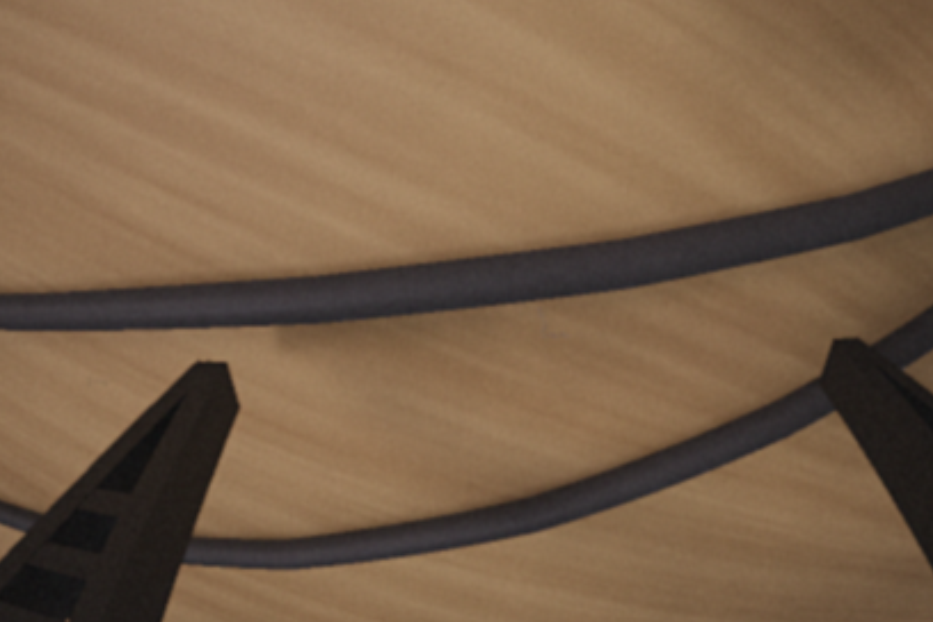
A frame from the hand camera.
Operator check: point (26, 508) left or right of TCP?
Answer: left
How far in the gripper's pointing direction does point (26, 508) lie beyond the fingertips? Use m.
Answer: 0.014
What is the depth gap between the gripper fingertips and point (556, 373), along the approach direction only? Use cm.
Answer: 1.1
